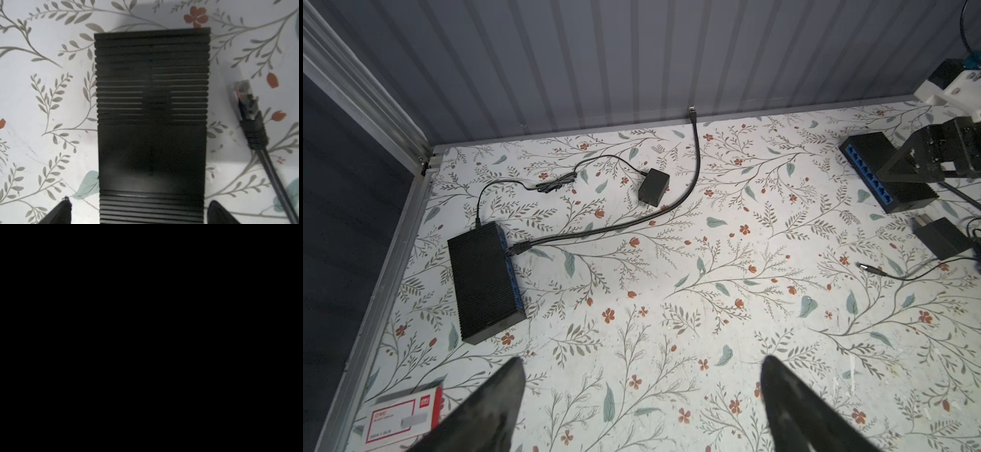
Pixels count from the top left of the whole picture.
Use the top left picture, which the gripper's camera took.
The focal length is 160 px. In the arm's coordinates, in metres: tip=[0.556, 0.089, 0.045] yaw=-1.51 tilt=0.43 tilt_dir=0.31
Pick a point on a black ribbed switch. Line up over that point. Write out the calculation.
Black ribbed switch: pixel (151, 125)
Where the gripper would land: (139, 201)
Error right in the picture: about 0.008 m
Error up in the picture: about 0.046 m
Picture right, in the arm's axes = (cos(yaw), sin(yaw)) = (cos(-1.51), sin(-1.51)) = (0.061, -0.998)
Picture up, in the arm's axes = (-sin(yaw), cos(yaw)) = (0.998, 0.061)
Move = error right * picture right + error up * picture up = 0.008 * (0.061, -0.998) + 0.046 * (0.998, 0.061) = (0.046, -0.005) m
Goal = tip + move = (0.556, 0.089) + (0.046, -0.005) = (0.602, 0.084) m
Length of the move = sqrt(0.046^2 + (-0.005)^2) = 0.046 m
Lined up to begin with (within 0.02 m)? 0.046 >= 0.02, so no
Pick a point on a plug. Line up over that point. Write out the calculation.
Plug: pixel (244, 95)
Where the gripper would land: (139, 201)
Error right in the picture: about 0.065 m
Error up in the picture: about 0.062 m
Picture right, in the arm's axes = (cos(yaw), sin(yaw)) = (cos(-1.51), sin(-1.51)) = (0.061, -0.998)
Picture up, in the arm's axes = (-sin(yaw), cos(yaw)) = (0.998, 0.061)
Move = error right * picture right + error up * picture up = 0.065 * (0.061, -0.998) + 0.062 * (0.998, 0.061) = (0.066, -0.061) m
Goal = tip + move = (0.556, 0.089) + (0.066, -0.061) = (0.622, 0.028) m
Length of the move = sqrt(0.066^2 + (-0.061)^2) = 0.090 m
Lined up to begin with (within 0.02 m)? 0.090 >= 0.02, so no
